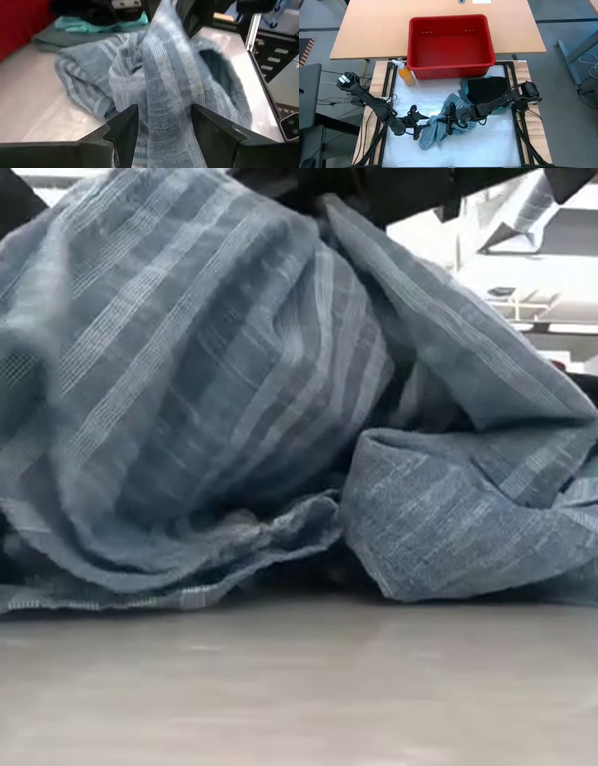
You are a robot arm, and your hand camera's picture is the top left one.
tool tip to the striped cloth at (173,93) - 15 millimetres.
